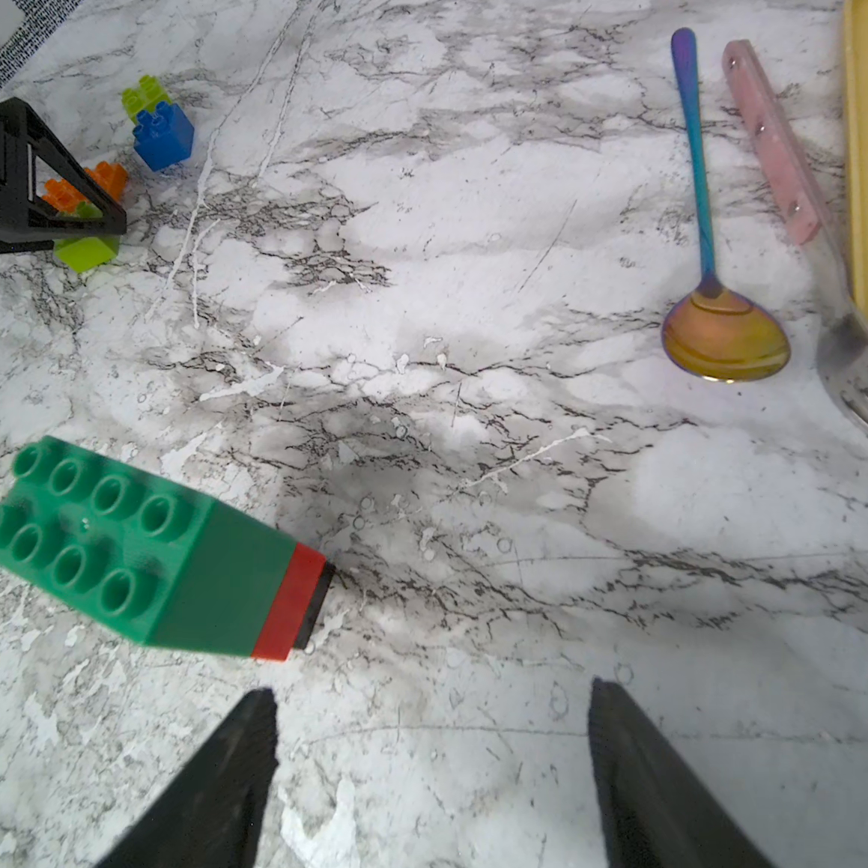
Query: For which would a laser rangefinder at the camera measure a shorter light flight time: the blue brick at 163,129 or the green toy block at 193,578?
(A) the green toy block
(B) the blue brick
Result: A
Query: Were the green toy block at 193,578 and the spoon at 723,338 swapped, would the camera then see the spoon at 723,338 to the left or right of the green toy block at 193,578?
(A) right
(B) left
Result: B
Query: Which side of the spoon at 723,338 is the blue brick at 163,129 on, left or right?
(A) left
(B) right
Result: A
Query: Starting a slow downward pan at the top of the picture, which would a viewer see before the other: the blue brick at 163,129 or the spoon at 723,338?
(A) the blue brick
(B) the spoon
Result: A
Query: Viewed in portrait after a clockwise quarter-turn, does the green toy block at 193,578 lie toward the bottom or top?
(A) top
(B) bottom
Result: A
